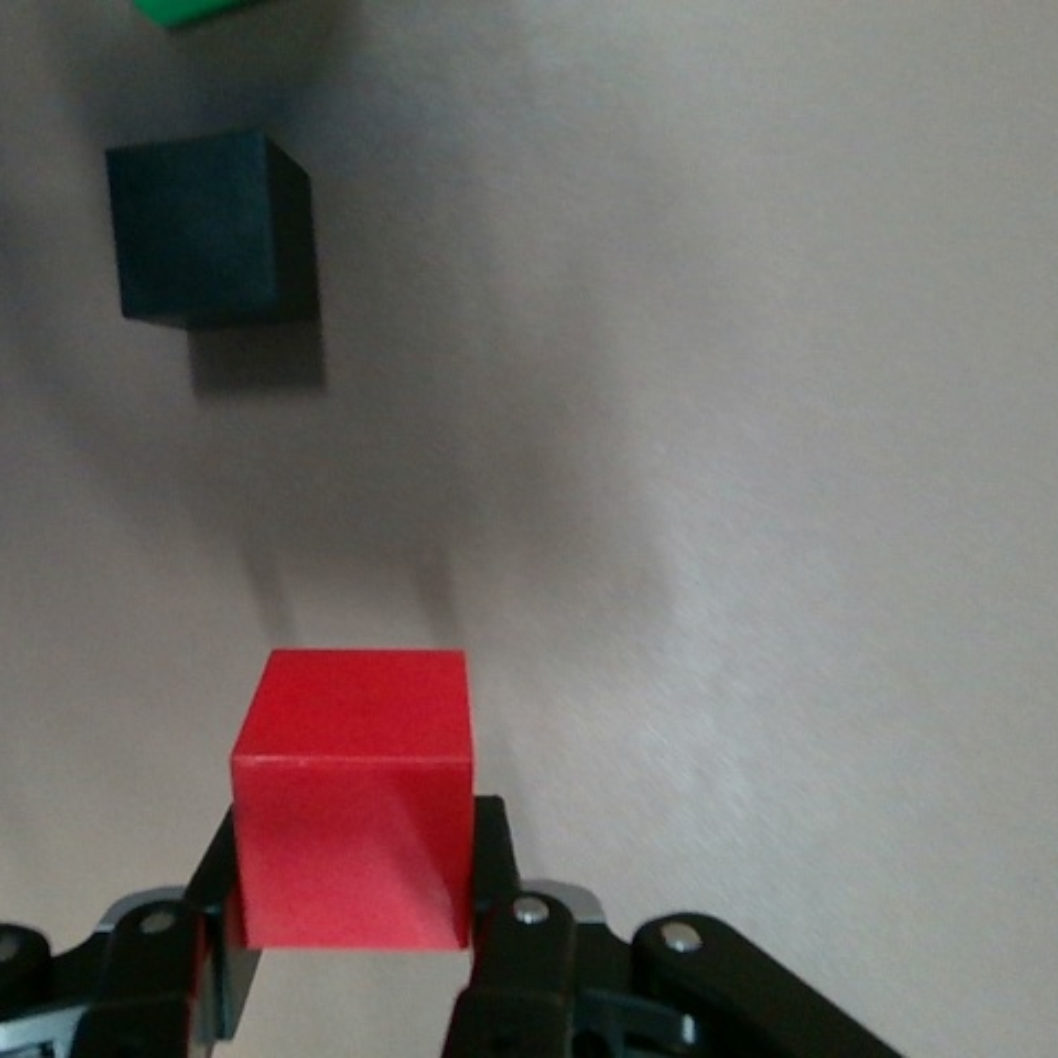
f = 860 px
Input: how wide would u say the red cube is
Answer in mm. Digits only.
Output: 34
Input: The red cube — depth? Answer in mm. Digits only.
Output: 121
